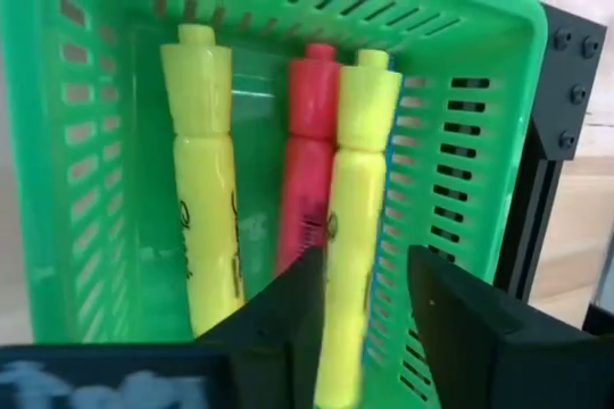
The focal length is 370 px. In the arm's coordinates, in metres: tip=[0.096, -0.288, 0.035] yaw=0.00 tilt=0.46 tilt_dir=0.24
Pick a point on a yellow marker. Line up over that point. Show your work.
Yellow marker: at (357, 170)
Spot straight below the gripper: (354, 250)
Error right in the image ≈ 0.001 m
Error up in the image ≈ 0.026 m
Image right, in the arm's axes = (cos(yaw), sin(yaw)) = (cos(0.00), sin(0.00)) = (1.000, 0.000)
Image up, in the arm's axes = (-sin(yaw), cos(yaw)) = (0.000, 1.000)
Move = error right · image right + error up · image up = 0.001 · (1.000, 0.000) + 0.026 · (0.000, 1.000) = (0.001, 0.026) m
Goal = tip + move = (0.096, -0.288) + (0.001, 0.026) = (0.097, -0.262) m
Length of the move = √(0.001² + 0.026²) = 0.026 m
Lined up before moving (within 0.02 m)? 0.026 ≥ 0.02, so no
